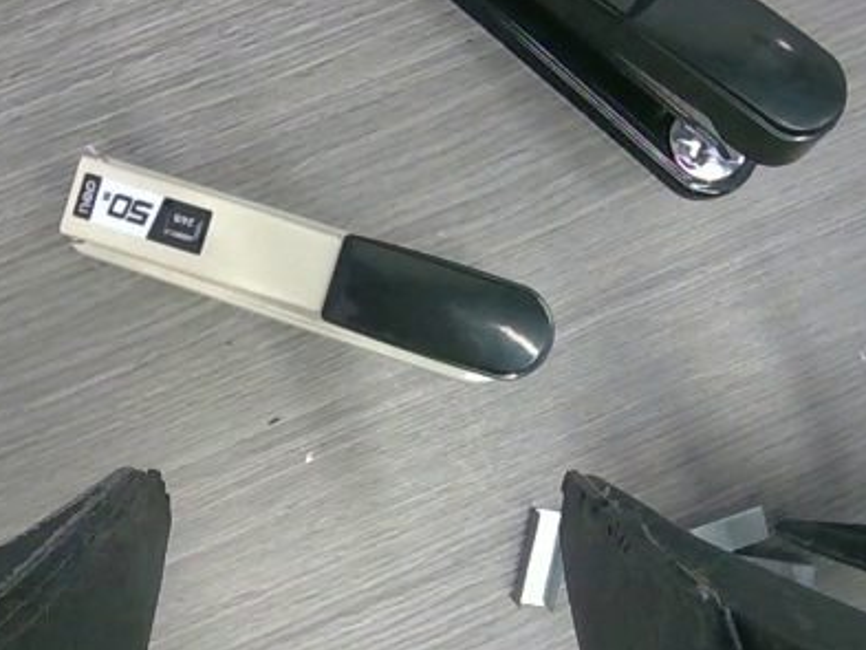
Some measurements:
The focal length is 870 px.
Q1. What is the forward (approach-axis) distance from the jaw tips to the black stapler located at 673,58?
A1. The forward offset of the black stapler located at 673,58 from the gripper's fingertips along the gripper's pointing direction is 13.5 centimetres.

Q2. Can you confirm the jaws are lined up with the black stapler located at 673,58 to within 4 centimetres? (yes/no)
A2. No.

